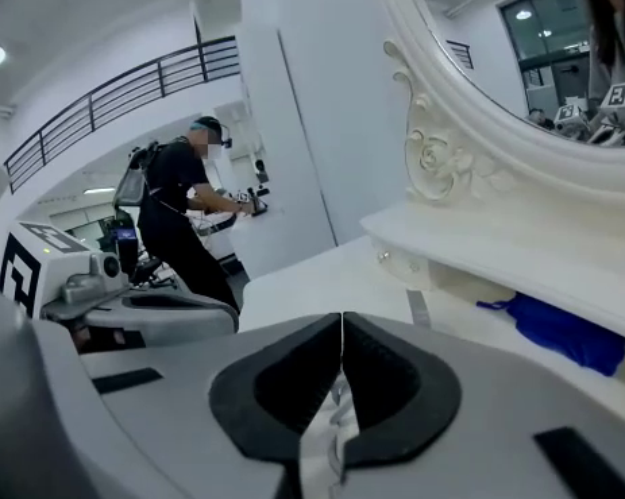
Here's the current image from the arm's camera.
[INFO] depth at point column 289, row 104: 99 centimeters.
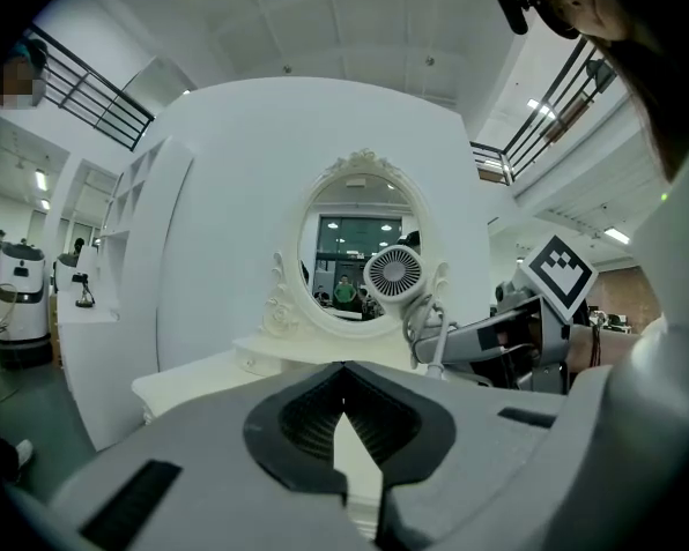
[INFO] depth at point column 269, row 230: 66 centimeters.
